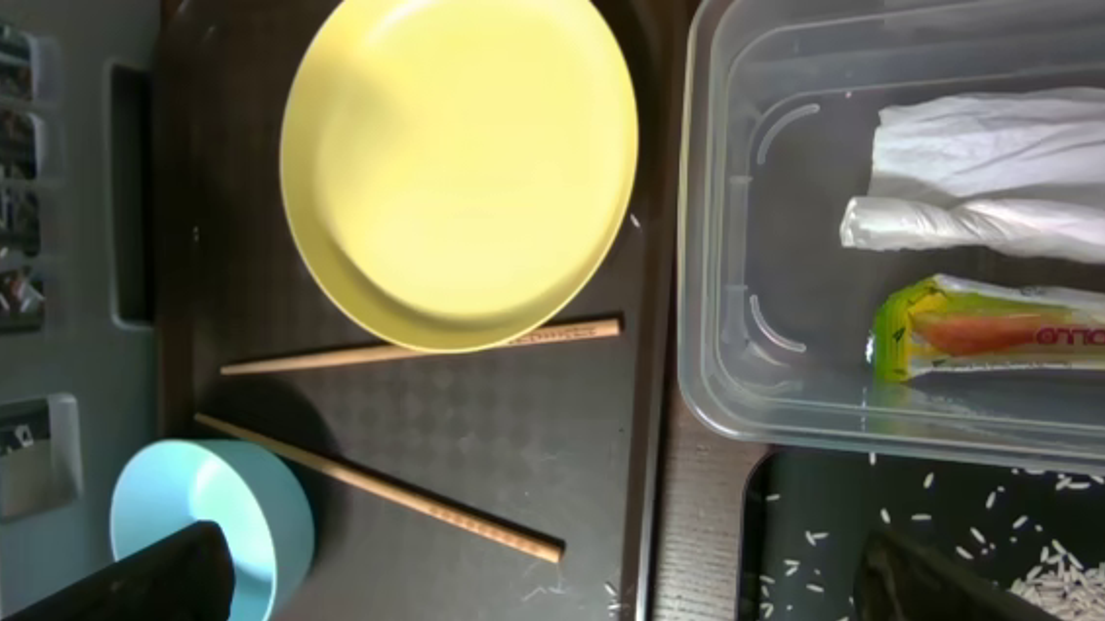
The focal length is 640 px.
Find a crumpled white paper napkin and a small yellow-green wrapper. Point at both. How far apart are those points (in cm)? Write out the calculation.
Crumpled white paper napkin: at (1029, 176), depth ≈ 22.2 cm
Small yellow-green wrapper: at (1020, 334), depth ≈ 22.4 cm
Difference across the image ≈ 5.6 cm
Depth difference = 22.4 - 22.2 = 0.2 cm
Straight-line distance = sqrt(difference across the image^2 + depth difference^2) = sqrt(5.6^2 + 0.2^2) = 5.6 cm
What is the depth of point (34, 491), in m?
0.335
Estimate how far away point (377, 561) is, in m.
0.355
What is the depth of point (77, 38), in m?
0.333
